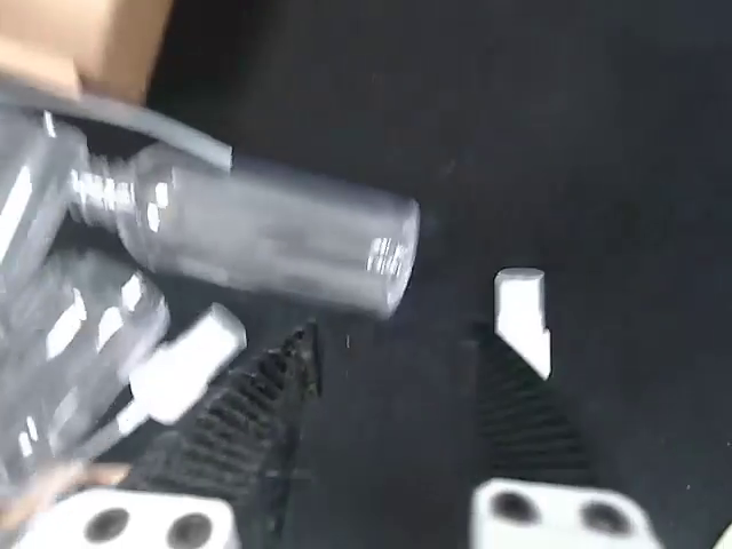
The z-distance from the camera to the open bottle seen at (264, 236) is 19 centimetres.
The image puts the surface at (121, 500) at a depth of 8 centimetres.
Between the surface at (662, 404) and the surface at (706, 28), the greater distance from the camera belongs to the surface at (662, 404).
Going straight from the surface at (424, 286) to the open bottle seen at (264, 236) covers 7 centimetres.
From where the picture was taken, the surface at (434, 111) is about 20 centimetres away.
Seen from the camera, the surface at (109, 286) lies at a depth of 20 centimetres.
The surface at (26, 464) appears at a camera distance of 21 centimetres.
